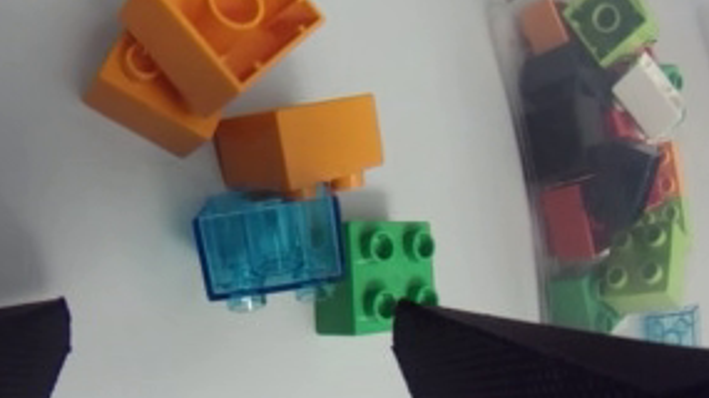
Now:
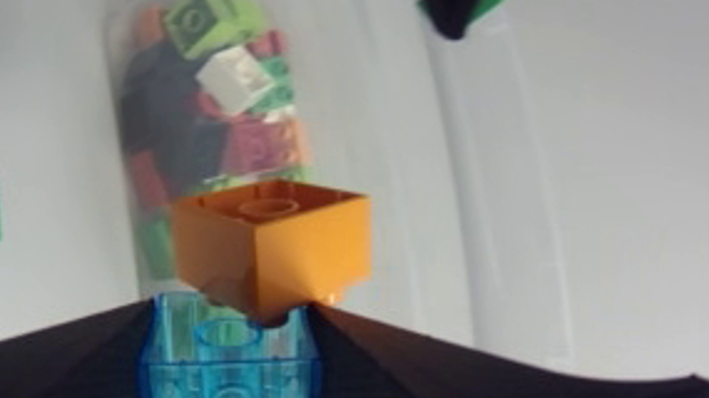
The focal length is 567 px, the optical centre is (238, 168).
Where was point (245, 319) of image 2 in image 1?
moved
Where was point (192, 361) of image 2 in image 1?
moved
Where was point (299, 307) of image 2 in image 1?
on the gripper
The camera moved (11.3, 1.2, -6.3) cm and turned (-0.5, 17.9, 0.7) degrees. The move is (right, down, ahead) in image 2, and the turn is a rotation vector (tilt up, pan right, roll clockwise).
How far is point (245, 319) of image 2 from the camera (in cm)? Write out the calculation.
Match in image 1: it moved, so can't triangulate
Depth by eye ≈ 10.1 cm
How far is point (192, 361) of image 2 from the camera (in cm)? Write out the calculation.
Match in image 1: it moved, so can't triangulate
Depth by eye ≈ 9.6 cm
